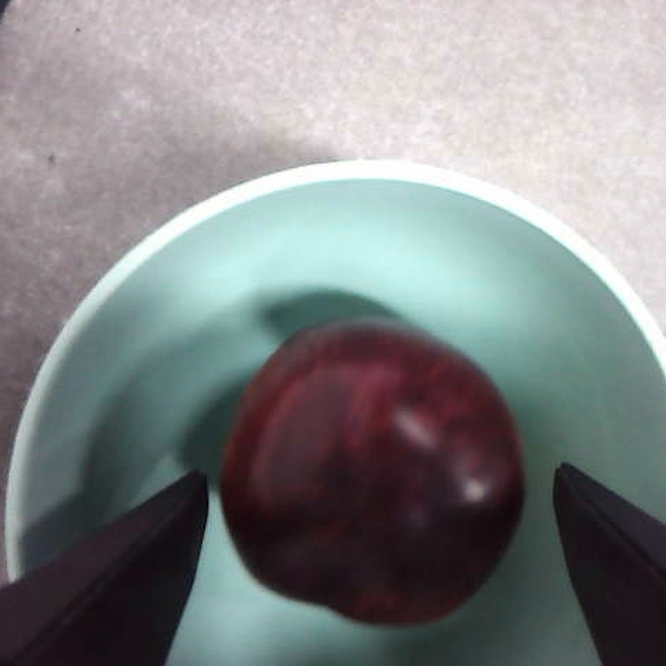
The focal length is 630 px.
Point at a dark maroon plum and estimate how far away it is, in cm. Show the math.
Location: (373, 418)
Edges: (234, 424), (518, 520)
Apparent size = √((518 − 234)² + (520 − 424)²) = 300 px
True size ≈ 5.5 cm
Depth = focal length × true size / apparent size = 630 × 5.5 / 300 = 11.6 cm
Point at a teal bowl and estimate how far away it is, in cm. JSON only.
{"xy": [346, 174], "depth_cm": 11.1}
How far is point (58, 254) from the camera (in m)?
0.162
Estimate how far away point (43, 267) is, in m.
0.161
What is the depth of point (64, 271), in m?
0.162
